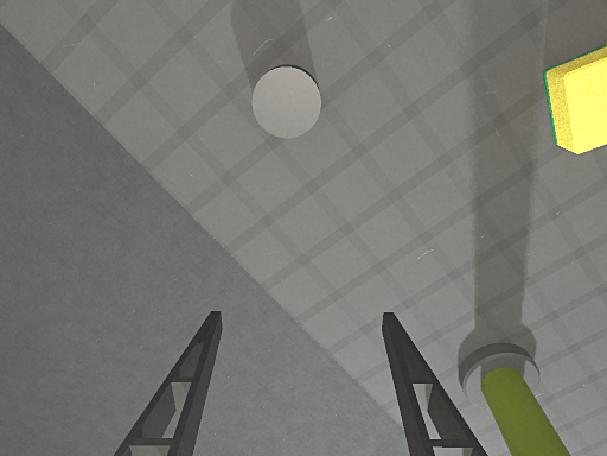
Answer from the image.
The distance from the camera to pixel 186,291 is 1.5 metres.
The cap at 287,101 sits 0.4 metres from the camera.
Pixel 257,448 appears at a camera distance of 1.9 metres.
